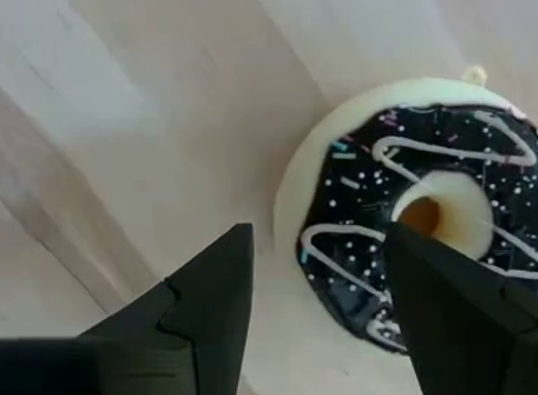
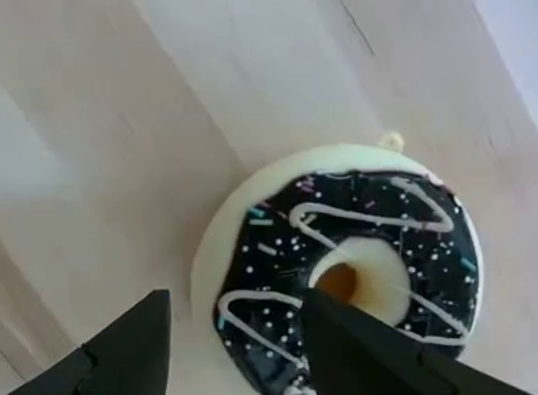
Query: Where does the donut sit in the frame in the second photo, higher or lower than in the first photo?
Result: Lower
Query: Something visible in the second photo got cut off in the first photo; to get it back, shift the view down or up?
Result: Up
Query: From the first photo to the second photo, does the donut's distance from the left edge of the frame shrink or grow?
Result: Shrink
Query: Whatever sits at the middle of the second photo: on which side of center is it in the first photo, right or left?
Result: Right
